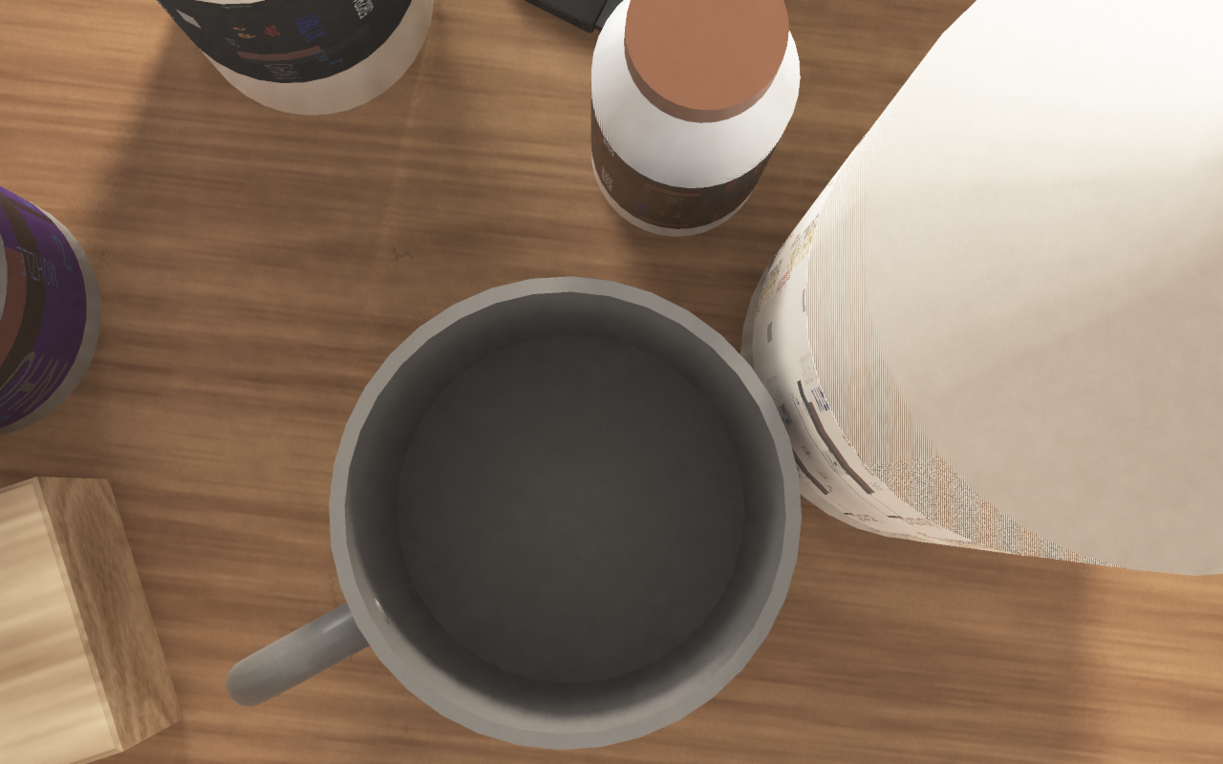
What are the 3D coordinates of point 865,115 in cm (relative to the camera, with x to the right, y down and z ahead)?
(6.3, -6.6, 51.1)

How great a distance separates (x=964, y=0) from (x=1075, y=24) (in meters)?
0.265

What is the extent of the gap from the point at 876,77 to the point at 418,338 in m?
0.169

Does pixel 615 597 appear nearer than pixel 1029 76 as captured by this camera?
No

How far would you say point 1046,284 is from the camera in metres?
0.244

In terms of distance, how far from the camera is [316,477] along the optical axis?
50.5cm

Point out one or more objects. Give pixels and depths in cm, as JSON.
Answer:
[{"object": "mug", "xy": [554, 518], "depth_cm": 50.0}]

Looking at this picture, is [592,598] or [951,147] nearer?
[951,147]

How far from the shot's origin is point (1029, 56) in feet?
0.843

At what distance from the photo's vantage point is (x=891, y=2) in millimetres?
513

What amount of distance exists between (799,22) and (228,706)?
0.219 metres

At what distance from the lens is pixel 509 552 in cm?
50.0

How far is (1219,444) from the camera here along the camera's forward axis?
244 mm

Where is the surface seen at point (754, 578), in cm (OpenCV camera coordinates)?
(3.0, 4.2, 43.8)

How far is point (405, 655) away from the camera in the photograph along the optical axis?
1.321ft

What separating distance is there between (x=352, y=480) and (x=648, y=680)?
96 mm

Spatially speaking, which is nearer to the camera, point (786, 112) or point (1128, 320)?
point (1128, 320)

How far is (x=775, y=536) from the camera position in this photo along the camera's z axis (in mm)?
413
